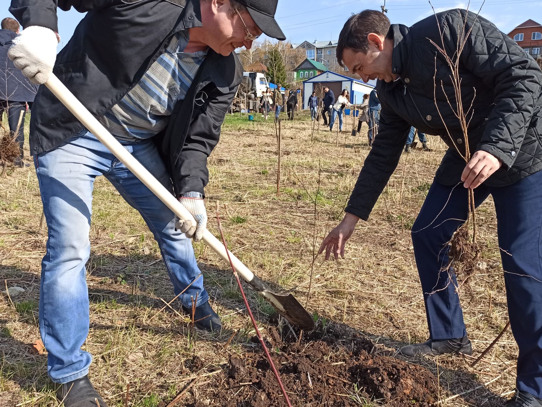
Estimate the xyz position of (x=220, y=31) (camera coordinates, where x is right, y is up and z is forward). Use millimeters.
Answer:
(-219, 749, 2004)

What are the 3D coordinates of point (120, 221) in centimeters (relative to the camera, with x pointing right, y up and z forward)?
(-148, -18, 459)

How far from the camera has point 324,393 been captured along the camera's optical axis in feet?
6.99

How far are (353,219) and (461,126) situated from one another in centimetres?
76

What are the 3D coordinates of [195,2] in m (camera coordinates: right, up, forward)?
(-0.33, 0.89, 2.03)

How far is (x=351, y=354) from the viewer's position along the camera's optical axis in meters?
2.45

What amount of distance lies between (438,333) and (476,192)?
2.65ft

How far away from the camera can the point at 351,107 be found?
63.3 ft

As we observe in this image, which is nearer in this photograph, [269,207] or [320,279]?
[320,279]

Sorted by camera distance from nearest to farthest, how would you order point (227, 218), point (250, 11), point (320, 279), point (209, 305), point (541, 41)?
point (250, 11)
point (209, 305)
point (320, 279)
point (227, 218)
point (541, 41)

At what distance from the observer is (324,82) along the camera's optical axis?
38670mm

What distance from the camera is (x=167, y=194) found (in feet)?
6.79

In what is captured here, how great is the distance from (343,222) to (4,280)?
2.43 metres

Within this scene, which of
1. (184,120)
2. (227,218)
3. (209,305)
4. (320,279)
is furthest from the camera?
(227,218)

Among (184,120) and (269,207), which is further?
(269,207)

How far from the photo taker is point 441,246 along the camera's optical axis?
2.35 meters

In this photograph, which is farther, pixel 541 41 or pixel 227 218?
pixel 541 41

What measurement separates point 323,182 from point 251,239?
8.54 ft

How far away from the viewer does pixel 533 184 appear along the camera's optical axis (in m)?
1.91

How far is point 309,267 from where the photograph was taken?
12.1ft

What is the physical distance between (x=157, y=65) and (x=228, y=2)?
0.45 metres

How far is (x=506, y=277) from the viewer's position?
6.48 ft

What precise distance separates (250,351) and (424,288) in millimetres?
1007
